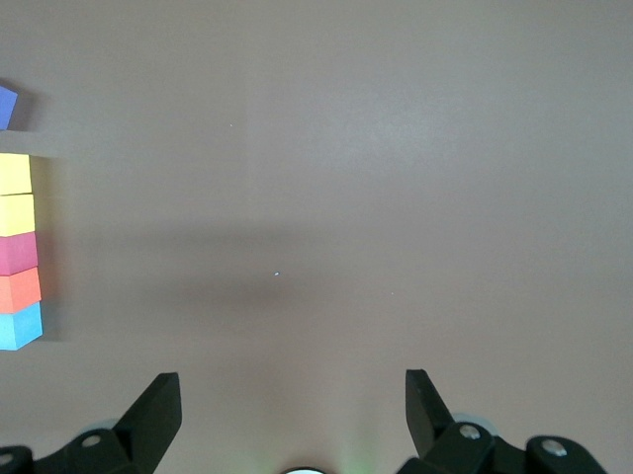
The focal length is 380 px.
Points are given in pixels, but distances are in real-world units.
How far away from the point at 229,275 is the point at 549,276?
1.748ft

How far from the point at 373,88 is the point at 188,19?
296 mm

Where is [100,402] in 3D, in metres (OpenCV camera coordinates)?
(-0.392, 0.294, 0.679)

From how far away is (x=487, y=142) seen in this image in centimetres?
59.7

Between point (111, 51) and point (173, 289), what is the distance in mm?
383

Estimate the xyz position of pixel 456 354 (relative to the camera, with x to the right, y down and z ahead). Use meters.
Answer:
(0.238, 0.200, 0.660)

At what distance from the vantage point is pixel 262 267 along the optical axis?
2.081ft

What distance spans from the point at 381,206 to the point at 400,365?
11.03 inches

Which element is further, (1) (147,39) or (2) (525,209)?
(2) (525,209)

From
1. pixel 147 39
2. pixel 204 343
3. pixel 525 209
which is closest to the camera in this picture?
pixel 147 39

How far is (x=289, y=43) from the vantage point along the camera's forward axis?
57.3 centimetres

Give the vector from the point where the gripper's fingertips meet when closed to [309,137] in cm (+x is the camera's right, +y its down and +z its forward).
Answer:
(-0.5, -21.7, 43.4)

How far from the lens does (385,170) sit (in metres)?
0.61

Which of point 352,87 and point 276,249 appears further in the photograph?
point 276,249

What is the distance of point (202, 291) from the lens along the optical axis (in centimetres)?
64.2

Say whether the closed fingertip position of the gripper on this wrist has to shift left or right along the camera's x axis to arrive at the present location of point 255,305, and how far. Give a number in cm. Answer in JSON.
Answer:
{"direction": "left", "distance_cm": 9.6}

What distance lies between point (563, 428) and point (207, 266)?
27.28 inches

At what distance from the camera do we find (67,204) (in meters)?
0.62

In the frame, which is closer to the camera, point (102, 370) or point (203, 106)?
point (203, 106)

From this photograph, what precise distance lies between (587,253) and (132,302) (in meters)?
0.77

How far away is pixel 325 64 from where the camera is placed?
57.8cm

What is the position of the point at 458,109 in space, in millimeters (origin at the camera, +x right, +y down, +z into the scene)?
(216, -201, 589)

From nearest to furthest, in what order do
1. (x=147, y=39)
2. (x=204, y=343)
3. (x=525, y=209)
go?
(x=147, y=39)
(x=525, y=209)
(x=204, y=343)

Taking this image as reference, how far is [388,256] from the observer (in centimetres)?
63.0

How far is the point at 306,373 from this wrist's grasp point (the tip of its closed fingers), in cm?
53.4

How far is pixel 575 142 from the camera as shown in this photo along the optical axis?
59.6 cm

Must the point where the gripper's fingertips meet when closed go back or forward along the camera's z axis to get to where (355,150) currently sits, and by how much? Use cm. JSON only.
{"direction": "forward", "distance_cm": 43.7}
